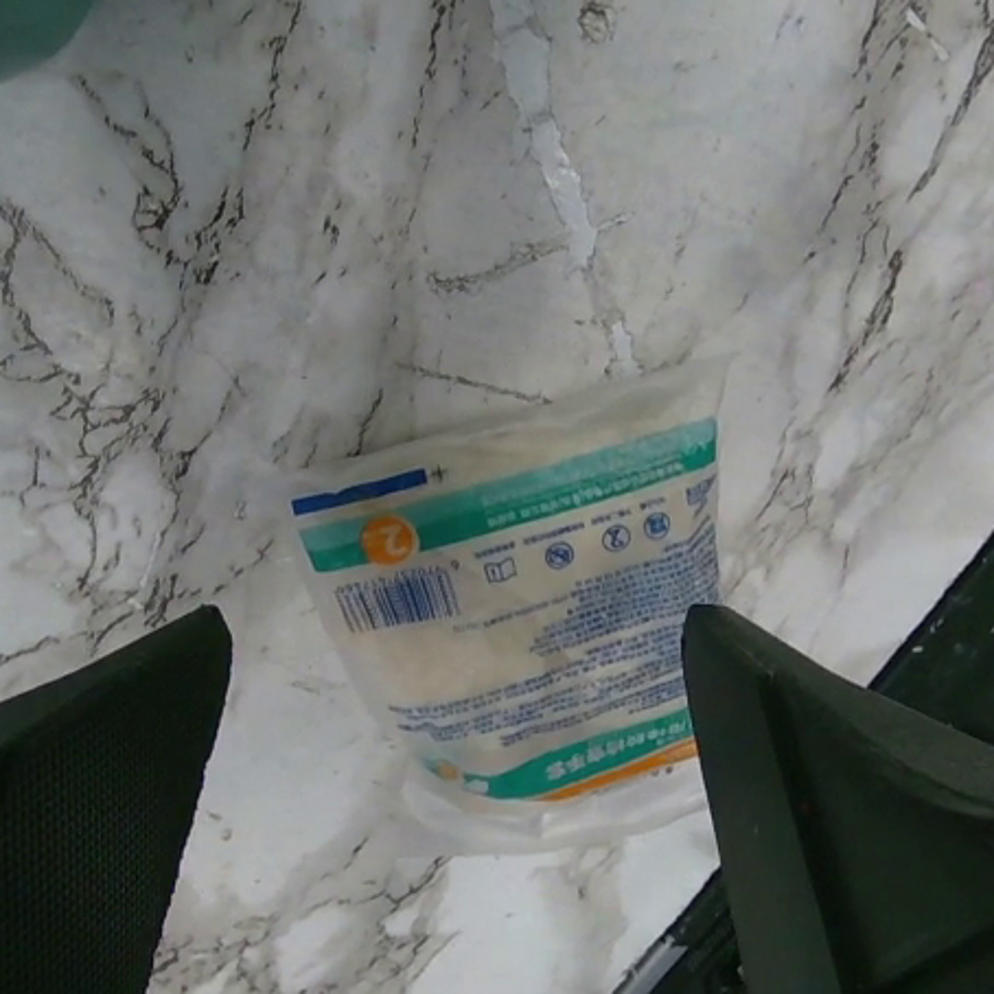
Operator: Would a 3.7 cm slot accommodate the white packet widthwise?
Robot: No
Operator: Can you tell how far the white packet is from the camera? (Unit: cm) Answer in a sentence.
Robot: The camera is separated from the white packet by 16.2 cm.
